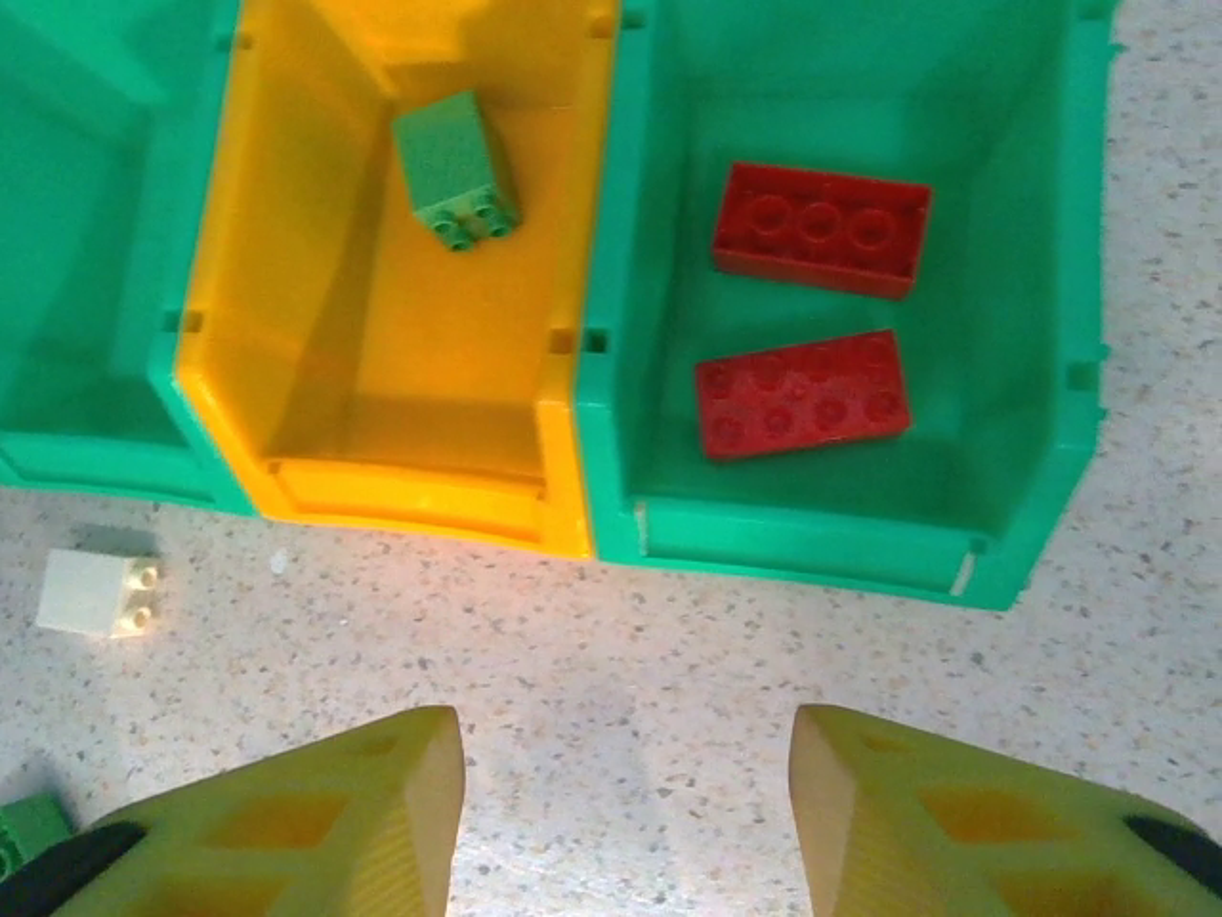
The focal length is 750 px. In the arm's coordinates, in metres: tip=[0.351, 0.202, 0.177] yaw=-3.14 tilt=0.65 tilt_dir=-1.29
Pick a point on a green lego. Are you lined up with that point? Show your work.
Green lego: at (455, 170)
Going straight down, the gripper lands at: (724, 646)
Offset right in the picture ≈ -0.084 m
Offset up in the picture ≈ 0.161 m
Picture right, in the arm's axes = (cos(yaw), sin(yaw)) = (cos(-3.14), sin(-3.14)) = (-1.000, -0.002)
Picture up, in the arm's axes = (-sin(yaw), cos(yaw)) = (0.002, -1.000)
Move = offset right · picture right + offset up · picture up = -0.084 · (-1.000, -0.002) + 0.161 · (0.002, -1.000) = (0.084, -0.161) m
New position = tip + move = (0.351, 0.202) + (0.084, -0.161) = (0.435, 0.041) m
Length of the move = √(0.084² + (-0.161)²) = 0.182 m
Lined up (within 0.02 m)? 0.182 ≥ 0.02, so no
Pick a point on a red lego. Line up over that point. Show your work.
Red lego: at (829, 230)
Going straight down, the gripper lands at: (724, 646)
Offset right in the picture ≈ 0.039 m
Offset up in the picture ≈ 0.133 m
Picture right, in the arm's axes = (cos(yaw), sin(yaw)) = (cos(-3.14), sin(-3.14)) = (-1.000, -0.002)
Picture up, in the arm's axes = (-sin(yaw), cos(yaw)) = (0.002, -1.000)
Move = offset right · picture right + offset up · picture up = 0.039 · (-1.000, -0.002) + 0.133 · (0.002, -1.000) = (-0.039, -0.133) m
New position = tip + move = (0.351, 0.202) + (-0.039, -0.133) = (0.312, 0.069) m
Length of the move = √((-0.039)² + (-0.133)²) = 0.139 m
Lined up already (within 0.02 m)? 0.139 ≥ 0.02, so no
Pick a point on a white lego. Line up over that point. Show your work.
White lego: at (96, 593)
Going straight down, the gripper lands at: (724, 646)
Offset right in the picture ≈ -0.243 m
Offset up in the picture ≈ 0.019 m
Picture right, in the arm's axes = (cos(yaw), sin(yaw)) = (cos(-3.14), sin(-3.14)) = (-1.000, -0.002)
Picture up, in the arm's axes = (-sin(yaw), cos(yaw)) = (0.002, -1.000)
Move = offset right · picture right + offset up · picture up = -0.243 · (-1.000, -0.002) + 0.019 · (0.002, -1.000) = (0.243, -0.019) m
New position = tip + move = (0.351, 0.202) + (0.243, -0.019) = (0.594, 0.183) m
Length of the move = √(0.243² + (-0.019)²) = 0.244 m
Lined up already (within 0.02 m)? 0.244 ≥ 0.02, so no
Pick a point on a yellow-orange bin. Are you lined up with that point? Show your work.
Yellow-orange bin: at (375, 373)
Going straight down, the gripper lands at: (724, 646)
Offset right in the picture ≈ -0.130 m
Offset up in the picture ≈ 0.102 m
Picture right, in the arm's axes = (cos(yaw), sin(yaw)) = (cos(-3.14), sin(-3.14)) = (-1.000, -0.002)
Picture up, in the arm's axes = (-sin(yaw), cos(yaw)) = (0.002, -1.000)
Move = offset right · picture right + offset up · picture up = -0.130 · (-1.000, -0.002) + 0.102 · (0.002, -1.000) = (0.130, -0.102) m
New position = tip + move = (0.351, 0.202) + (0.130, -0.102) = (0.481, 0.100) m
Length of the move = √(0.130² + (-0.102)²) = 0.165 m
Lined up (within 0.02 m)? 0.165 ≥ 0.02, so no
